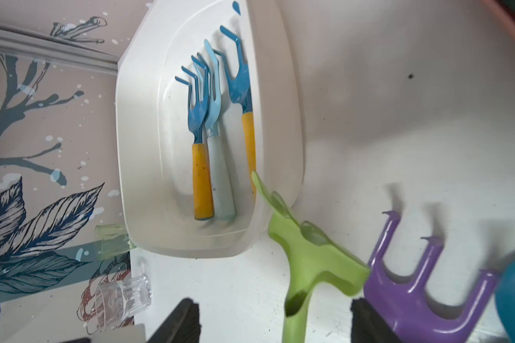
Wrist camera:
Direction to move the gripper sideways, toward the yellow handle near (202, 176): left.
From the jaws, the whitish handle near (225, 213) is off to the left as seen in the photo.
